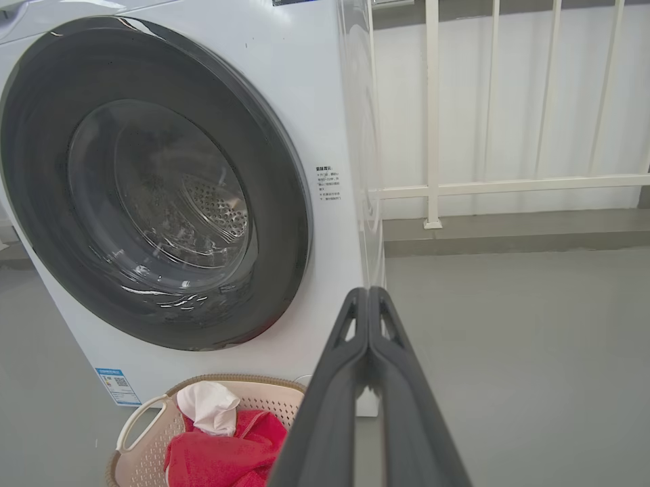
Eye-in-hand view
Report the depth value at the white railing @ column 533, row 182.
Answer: 4.3 feet
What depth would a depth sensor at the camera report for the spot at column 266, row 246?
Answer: 1.7 feet
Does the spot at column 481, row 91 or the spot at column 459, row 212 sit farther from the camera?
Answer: the spot at column 459, row 212
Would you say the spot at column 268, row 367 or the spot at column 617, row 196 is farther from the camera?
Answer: the spot at column 617, row 196
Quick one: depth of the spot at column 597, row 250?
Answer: 3.9 feet
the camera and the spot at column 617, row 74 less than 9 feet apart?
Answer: yes
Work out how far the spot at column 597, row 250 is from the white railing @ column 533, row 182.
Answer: 1.2 feet
